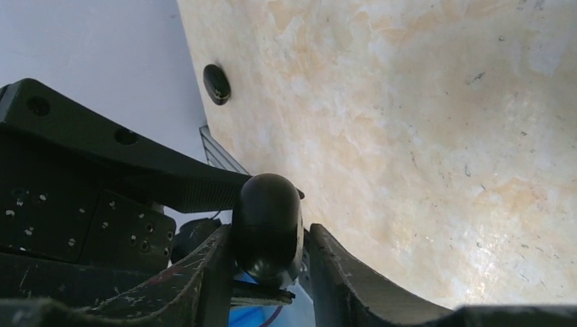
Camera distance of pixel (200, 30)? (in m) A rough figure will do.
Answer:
roughly 0.52 m
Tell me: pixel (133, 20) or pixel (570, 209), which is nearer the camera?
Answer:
pixel (570, 209)
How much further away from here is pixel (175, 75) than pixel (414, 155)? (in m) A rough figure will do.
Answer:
roughly 0.44 m
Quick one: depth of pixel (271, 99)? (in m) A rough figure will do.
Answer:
roughly 0.40 m
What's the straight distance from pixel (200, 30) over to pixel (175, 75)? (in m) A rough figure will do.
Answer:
roughly 0.17 m
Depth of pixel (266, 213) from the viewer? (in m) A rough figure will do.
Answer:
roughly 0.13 m
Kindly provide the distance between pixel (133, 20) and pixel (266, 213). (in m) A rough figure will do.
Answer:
roughly 0.59 m
